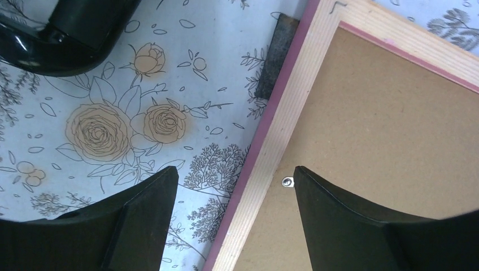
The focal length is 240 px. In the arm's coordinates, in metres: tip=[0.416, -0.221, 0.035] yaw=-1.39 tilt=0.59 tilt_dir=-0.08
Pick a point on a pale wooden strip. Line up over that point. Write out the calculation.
Pale wooden strip: at (325, 22)
Where the gripper would land: (232, 155)
Error right in the image ≈ 0.054 m
Error up in the image ≈ 0.086 m
Image right, in the arm's axes = (cos(yaw), sin(yaw)) = (cos(-1.39), sin(-1.39)) = (0.180, -0.984)
Image up, in the arm's axes = (-sin(yaw), cos(yaw)) = (0.984, 0.180)
Move = error right × image right + error up × image up = 0.054 × (0.180, -0.984) + 0.086 × (0.984, 0.180) = (0.094, -0.038) m
Target = tip + move = (0.416, -0.221) + (0.094, -0.038) = (0.510, -0.259) m
Distance to move = √(0.094² + (-0.038)²) = 0.101 m
Lined up before moving (within 0.02 m)? 0.101 ≥ 0.02, so no
